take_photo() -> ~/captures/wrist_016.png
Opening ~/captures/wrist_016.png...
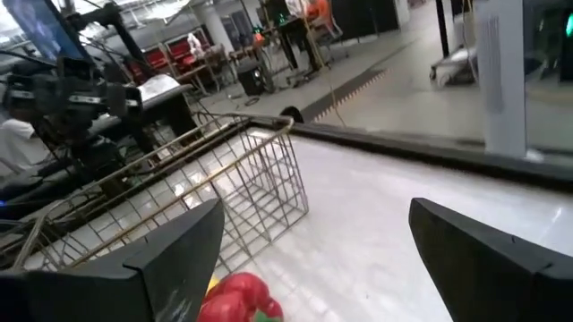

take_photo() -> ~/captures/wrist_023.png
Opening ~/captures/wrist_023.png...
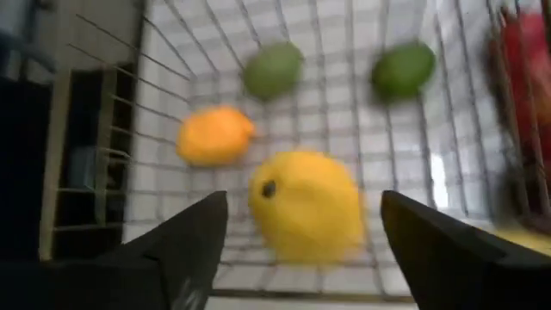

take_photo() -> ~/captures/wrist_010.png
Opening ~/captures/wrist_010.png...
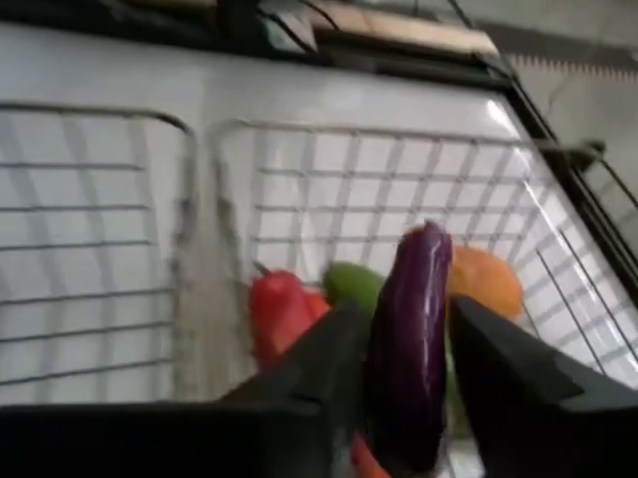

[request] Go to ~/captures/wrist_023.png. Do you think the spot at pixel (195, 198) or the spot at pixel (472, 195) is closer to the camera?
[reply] The spot at pixel (472, 195)
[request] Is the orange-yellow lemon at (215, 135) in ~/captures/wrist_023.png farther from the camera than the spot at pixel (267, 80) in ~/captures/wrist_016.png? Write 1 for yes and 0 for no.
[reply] 0
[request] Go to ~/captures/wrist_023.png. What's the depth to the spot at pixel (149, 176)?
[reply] About 0.31 m
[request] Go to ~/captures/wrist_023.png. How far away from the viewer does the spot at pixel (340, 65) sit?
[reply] About 0.27 m
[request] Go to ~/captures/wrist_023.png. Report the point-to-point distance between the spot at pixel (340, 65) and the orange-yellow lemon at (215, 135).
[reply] About 0.14 m
